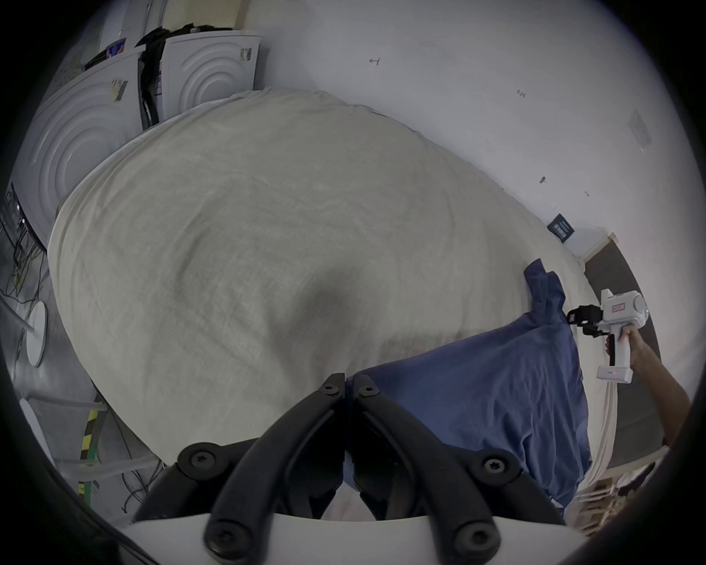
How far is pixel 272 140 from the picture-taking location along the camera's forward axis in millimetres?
347

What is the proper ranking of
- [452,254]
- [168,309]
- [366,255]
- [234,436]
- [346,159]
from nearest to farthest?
[234,436] → [168,309] → [366,255] → [452,254] → [346,159]

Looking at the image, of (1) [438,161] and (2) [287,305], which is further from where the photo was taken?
(1) [438,161]

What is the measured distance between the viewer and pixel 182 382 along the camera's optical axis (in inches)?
5.18

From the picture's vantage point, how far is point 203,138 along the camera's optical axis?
30.3cm

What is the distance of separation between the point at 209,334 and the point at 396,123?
0.971 meters

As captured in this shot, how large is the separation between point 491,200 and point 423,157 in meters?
0.259

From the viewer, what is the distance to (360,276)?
23.8cm

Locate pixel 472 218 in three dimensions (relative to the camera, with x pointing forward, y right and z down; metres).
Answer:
(0.410, 0.269, -0.147)

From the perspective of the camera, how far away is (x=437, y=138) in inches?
30.88

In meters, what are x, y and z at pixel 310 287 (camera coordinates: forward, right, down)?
(0.213, -0.044, 0.004)

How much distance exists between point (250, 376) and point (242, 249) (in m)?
0.135

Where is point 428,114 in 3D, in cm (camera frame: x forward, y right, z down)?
(71.6, 34.3, -77.4)

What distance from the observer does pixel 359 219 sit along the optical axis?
0.937 feet

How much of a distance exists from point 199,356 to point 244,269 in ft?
0.325

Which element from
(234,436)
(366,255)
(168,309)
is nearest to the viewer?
(234,436)

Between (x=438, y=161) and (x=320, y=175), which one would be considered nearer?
(x=320, y=175)

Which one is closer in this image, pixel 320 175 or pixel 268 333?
pixel 268 333

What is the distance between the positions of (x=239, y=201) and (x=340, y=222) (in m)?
0.143

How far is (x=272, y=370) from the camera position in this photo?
16.3cm

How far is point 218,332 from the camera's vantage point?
16.4 cm

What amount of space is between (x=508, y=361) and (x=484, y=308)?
3.51 inches

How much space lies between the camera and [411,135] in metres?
0.657
